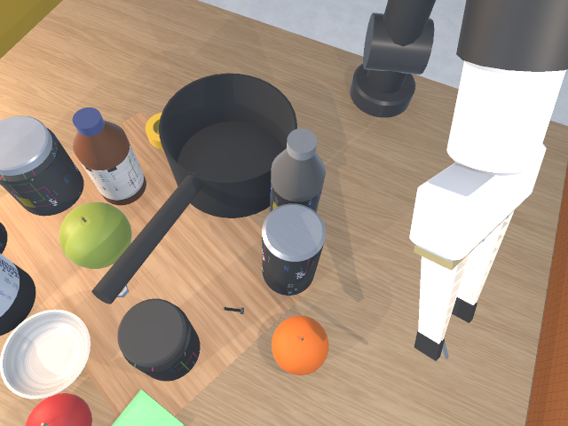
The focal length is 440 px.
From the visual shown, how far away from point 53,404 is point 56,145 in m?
0.285

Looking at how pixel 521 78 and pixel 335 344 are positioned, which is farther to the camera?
pixel 335 344

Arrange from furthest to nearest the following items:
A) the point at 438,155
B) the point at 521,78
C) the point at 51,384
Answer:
the point at 438,155 > the point at 51,384 > the point at 521,78

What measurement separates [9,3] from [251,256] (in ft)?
2.265

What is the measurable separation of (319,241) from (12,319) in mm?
358

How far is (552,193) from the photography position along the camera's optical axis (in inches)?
24.72

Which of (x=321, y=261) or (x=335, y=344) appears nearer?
(x=335, y=344)

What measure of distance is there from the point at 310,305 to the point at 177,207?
0.200 m

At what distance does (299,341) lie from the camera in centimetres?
46.0

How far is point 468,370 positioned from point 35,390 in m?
0.480

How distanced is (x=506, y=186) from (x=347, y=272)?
333mm

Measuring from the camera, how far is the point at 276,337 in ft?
1.553

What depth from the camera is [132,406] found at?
470 mm

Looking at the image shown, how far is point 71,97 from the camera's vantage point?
0.674 m

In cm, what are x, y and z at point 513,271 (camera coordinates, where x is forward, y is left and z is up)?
(56.9, -29.8, -7.5)

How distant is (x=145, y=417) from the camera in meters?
0.466

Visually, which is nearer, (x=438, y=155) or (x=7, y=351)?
(x=7, y=351)

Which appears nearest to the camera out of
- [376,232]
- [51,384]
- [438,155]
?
[51,384]

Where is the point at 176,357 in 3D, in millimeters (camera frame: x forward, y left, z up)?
(423, 104, -139)

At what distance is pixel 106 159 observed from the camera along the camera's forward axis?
0.503 meters

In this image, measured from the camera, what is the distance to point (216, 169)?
61.9 centimetres

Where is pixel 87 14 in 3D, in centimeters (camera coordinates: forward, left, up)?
(76.0, 34.0, 34.4)

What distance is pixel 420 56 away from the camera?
58.3cm
